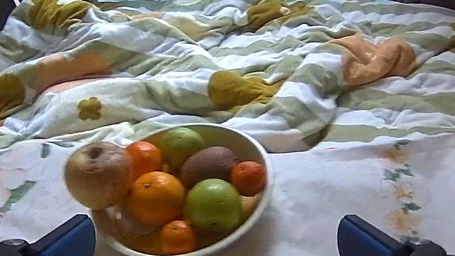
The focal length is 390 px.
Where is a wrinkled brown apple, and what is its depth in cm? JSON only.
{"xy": [99, 169], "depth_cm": 34.9}
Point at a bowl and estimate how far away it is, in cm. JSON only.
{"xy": [241, 143], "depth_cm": 44.0}
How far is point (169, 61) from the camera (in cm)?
100.3
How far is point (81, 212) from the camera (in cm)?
42.9
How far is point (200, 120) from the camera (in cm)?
83.5
